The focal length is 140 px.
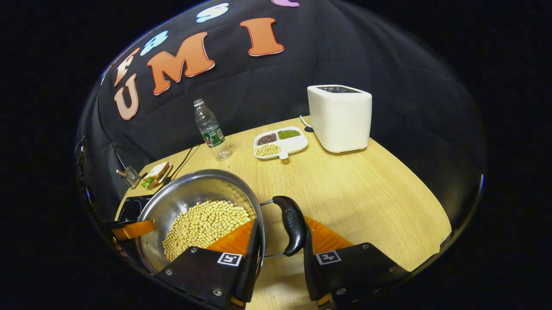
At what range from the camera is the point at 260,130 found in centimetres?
55.0

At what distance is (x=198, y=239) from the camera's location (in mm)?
171

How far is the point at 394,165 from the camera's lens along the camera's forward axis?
235mm

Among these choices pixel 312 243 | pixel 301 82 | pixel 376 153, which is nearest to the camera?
pixel 312 243

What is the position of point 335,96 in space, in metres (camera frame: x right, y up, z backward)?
(0.112, 0.135, -0.225)

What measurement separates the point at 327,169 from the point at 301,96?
1.582 feet

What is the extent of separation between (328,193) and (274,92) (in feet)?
1.795

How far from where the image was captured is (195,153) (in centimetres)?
51.5

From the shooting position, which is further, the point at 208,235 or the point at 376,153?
the point at 376,153

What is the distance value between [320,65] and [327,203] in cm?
67.1

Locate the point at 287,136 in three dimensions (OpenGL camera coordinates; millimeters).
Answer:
(33, 77, -422)

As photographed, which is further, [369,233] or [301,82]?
[301,82]

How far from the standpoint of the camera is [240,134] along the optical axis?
570mm

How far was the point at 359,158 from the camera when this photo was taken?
289 millimetres

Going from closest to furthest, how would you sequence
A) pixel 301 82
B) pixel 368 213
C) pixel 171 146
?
pixel 368 213 < pixel 301 82 < pixel 171 146

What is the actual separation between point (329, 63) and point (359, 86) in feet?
0.701

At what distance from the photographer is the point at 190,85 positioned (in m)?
0.471

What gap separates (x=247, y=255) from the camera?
0.076m

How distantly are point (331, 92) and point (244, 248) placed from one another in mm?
312

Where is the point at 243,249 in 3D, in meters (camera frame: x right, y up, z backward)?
(-0.026, -0.081, -0.084)

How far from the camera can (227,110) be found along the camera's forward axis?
589 mm

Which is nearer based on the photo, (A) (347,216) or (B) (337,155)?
(A) (347,216)

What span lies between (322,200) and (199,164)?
41.3 centimetres
